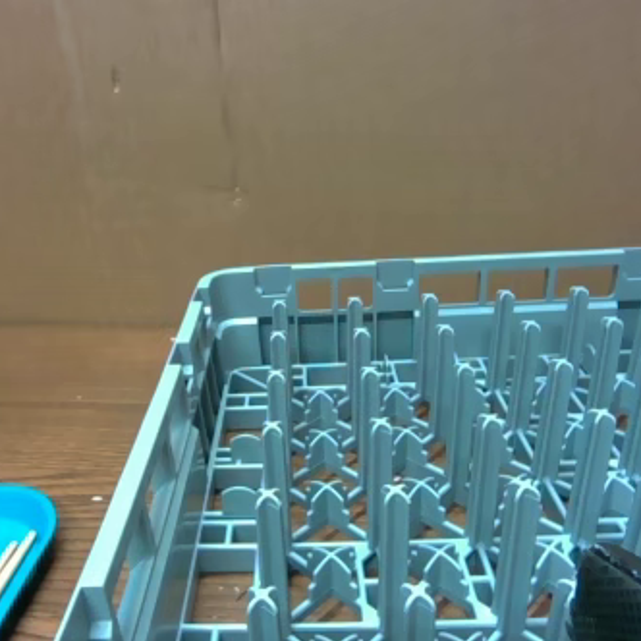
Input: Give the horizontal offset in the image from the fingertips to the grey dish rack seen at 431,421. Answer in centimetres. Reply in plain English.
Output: Lining my fingers up with the grey dish rack seen at 431,421 takes a sideways move of 10.9 centimetres to the right.
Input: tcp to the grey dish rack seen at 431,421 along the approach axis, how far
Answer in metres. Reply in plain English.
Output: Along the gripper's pointing direction, the grey dish rack seen at 431,421 lies ahead of the fingertips by 0.310 metres.
